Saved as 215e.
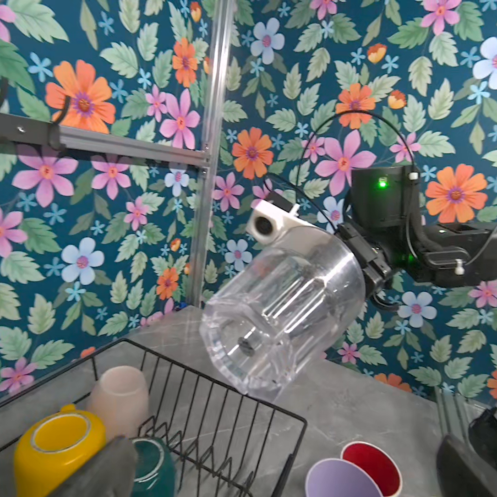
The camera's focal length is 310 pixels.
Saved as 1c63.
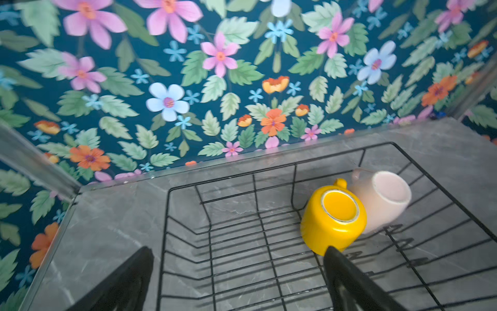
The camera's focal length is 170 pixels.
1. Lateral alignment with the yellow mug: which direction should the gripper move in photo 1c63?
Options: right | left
right
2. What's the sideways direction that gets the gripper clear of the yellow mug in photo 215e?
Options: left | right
right
